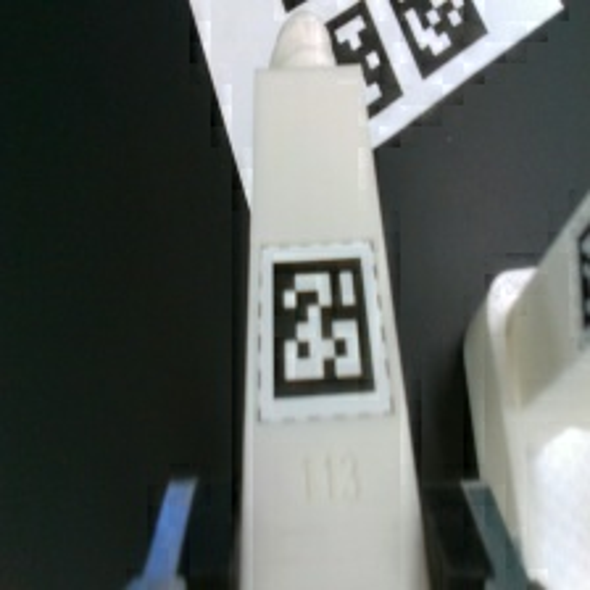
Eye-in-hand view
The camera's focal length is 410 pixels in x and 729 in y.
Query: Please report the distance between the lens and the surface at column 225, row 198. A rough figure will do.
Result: About 0.23m
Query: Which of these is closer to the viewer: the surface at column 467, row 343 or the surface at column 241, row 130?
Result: The surface at column 467, row 343
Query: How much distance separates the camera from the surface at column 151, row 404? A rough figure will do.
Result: About 0.20m
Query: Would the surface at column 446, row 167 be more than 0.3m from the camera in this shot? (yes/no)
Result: No
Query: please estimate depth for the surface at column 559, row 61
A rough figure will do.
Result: About 0.25m
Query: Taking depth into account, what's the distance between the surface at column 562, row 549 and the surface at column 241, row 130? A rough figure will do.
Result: About 0.20m
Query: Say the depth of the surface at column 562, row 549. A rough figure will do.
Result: About 0.19m
